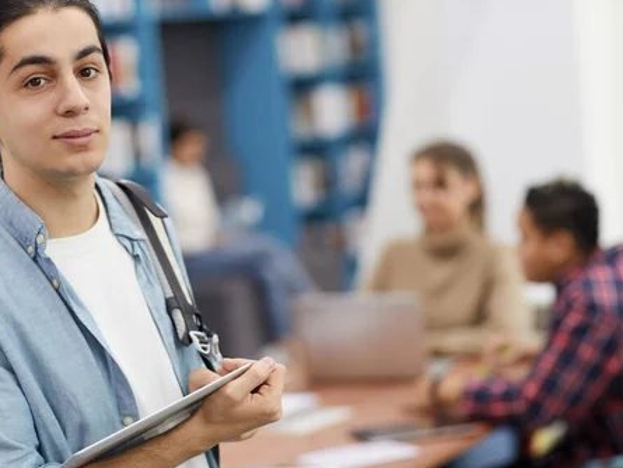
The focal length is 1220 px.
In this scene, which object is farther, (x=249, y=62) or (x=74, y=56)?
(x=249, y=62)

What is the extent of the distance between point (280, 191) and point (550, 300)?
12.8 feet

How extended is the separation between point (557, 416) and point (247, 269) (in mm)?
4291

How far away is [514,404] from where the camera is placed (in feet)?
10.3

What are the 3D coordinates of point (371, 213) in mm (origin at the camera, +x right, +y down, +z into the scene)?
(298, -101, 6039)

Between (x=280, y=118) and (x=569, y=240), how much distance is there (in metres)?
5.53

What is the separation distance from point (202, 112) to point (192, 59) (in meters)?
0.39

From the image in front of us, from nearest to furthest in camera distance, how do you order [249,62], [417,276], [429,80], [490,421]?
[490,421] < [417,276] < [429,80] < [249,62]

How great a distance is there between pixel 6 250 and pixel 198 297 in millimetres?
5418

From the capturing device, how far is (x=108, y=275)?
1.75 m

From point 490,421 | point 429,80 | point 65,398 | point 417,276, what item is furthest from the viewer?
point 429,80

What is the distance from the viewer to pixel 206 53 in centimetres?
893

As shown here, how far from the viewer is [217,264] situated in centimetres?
721

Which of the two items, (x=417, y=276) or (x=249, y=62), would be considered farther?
(x=249, y=62)

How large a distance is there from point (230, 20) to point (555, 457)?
604 cm

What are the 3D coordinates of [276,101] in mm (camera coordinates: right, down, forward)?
(-252, -951, 8741)

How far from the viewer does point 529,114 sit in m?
5.74

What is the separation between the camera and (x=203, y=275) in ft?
23.7

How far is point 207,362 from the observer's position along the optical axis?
1.84 m

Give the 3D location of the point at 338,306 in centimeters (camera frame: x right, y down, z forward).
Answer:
(8, 21, 355)

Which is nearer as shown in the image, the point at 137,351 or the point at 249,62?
the point at 137,351

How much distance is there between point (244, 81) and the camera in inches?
350

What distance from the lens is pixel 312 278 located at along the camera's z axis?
26.6 feet
